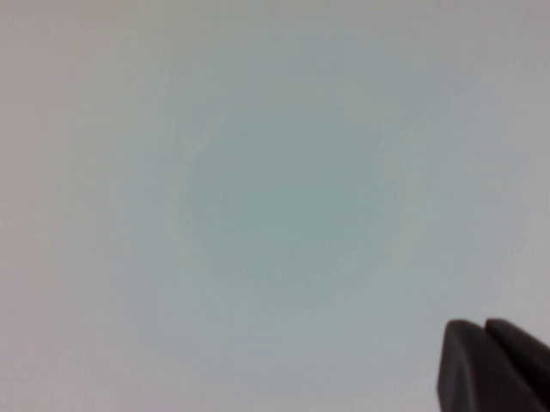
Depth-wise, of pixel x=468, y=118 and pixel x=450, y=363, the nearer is pixel x=450, y=363.
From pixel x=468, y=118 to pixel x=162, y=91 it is 0.24 m.
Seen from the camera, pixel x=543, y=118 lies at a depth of 0.40 m.
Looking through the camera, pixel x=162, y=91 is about 0.41 m away.
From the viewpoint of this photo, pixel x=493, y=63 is 0.40 m away.
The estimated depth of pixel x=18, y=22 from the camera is 0.43 m.
